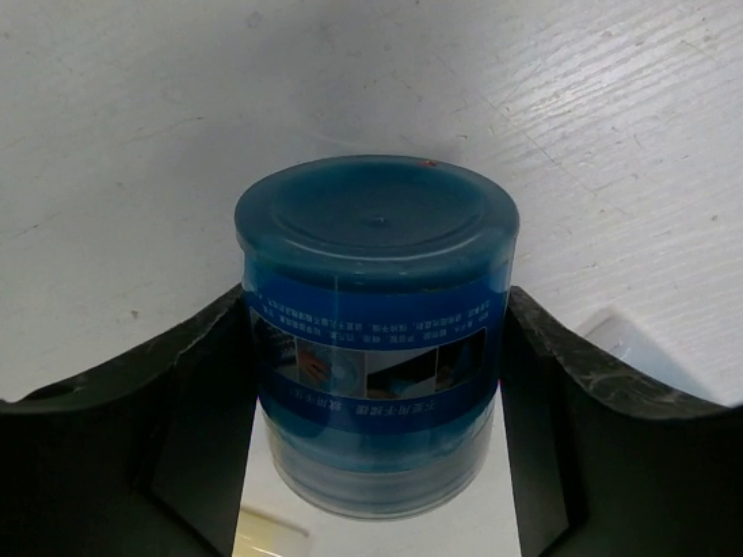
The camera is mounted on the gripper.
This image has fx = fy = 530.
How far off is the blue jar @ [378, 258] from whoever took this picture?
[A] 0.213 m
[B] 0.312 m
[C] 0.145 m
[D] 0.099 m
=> D
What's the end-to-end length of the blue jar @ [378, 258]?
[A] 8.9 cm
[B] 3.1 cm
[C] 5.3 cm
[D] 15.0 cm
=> A
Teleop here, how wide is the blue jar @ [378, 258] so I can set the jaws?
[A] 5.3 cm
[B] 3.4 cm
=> A
